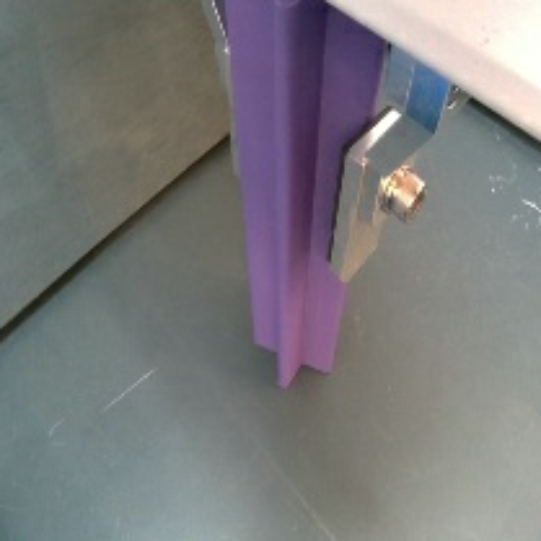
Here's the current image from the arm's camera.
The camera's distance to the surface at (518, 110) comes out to 6.5 cm.
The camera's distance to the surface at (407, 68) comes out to 10.0 cm.
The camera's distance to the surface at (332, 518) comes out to 18.0 cm.
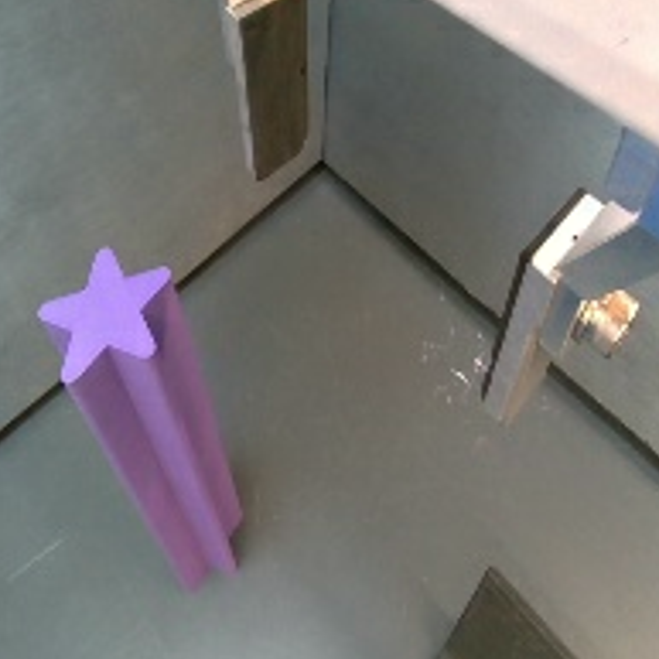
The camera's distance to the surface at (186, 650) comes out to 26.8 cm.
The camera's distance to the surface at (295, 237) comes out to 40.5 cm.
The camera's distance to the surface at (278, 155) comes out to 14.9 cm.
